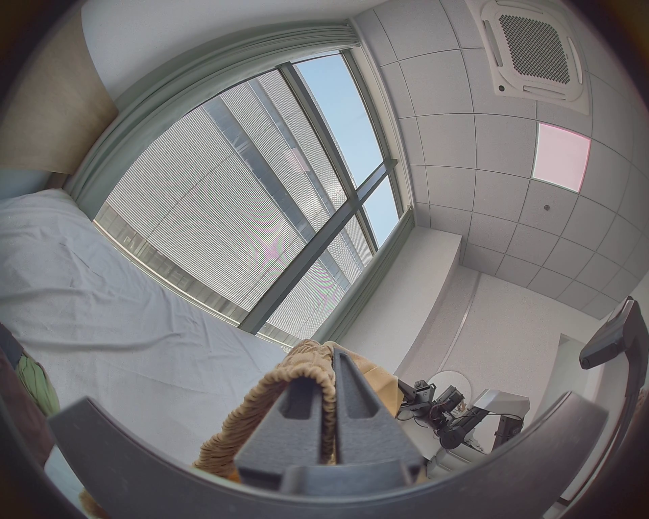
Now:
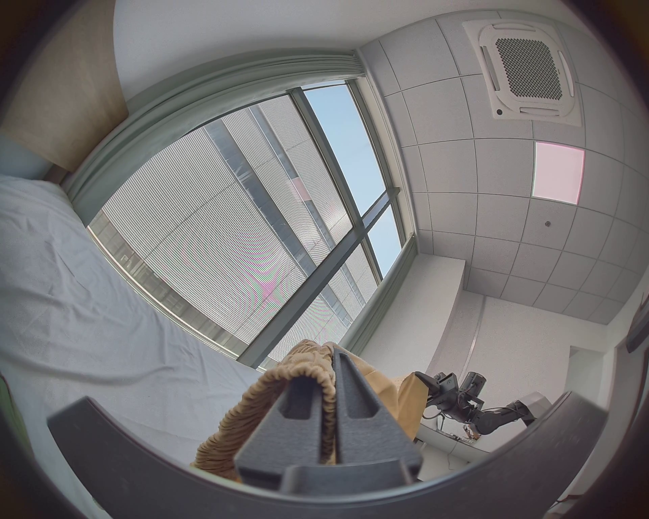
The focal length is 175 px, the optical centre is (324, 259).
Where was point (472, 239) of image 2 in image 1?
[470, 215]
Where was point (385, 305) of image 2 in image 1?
[379, 275]
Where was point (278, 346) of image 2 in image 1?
[277, 311]
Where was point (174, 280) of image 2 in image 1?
[179, 256]
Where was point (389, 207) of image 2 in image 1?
[386, 179]
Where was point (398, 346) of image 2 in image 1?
[390, 314]
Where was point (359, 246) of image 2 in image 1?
[353, 218]
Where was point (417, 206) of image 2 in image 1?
[415, 179]
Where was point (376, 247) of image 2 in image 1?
[372, 218]
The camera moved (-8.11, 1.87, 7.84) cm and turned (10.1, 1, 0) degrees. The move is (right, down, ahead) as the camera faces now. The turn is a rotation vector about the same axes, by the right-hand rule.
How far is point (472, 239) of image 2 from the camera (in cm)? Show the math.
In image 1: (470, 215)
Lens distortion: too large to triangulate
Estimated depth ≈ 191.1 cm
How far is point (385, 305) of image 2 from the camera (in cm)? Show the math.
In image 1: (379, 275)
Lens distortion: small
Without the rotation = (379, 275) rotated by (-10.1, -1, 0) degrees = (377, 307)
Disparity in x = 377 − 385 = -8 px, too small to triangulate
Estimated depth ≈ 216.4 cm
